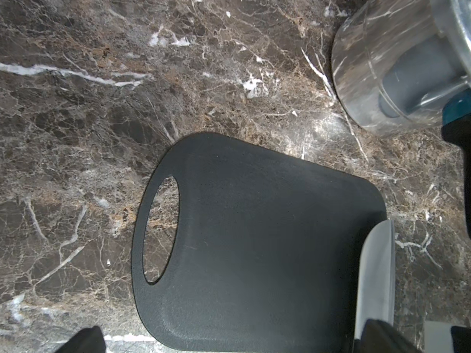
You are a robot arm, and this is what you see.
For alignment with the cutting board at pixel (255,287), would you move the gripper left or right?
Right.
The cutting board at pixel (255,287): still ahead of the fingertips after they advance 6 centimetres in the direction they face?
Yes.
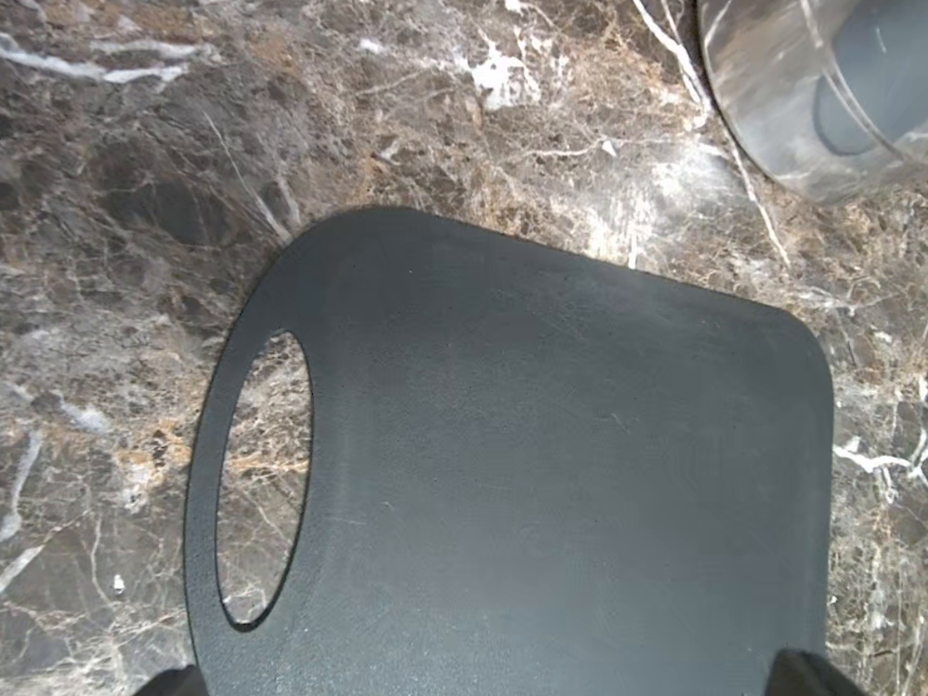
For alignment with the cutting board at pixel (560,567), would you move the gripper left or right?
Right.
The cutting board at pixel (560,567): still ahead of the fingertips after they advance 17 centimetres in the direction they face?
No.
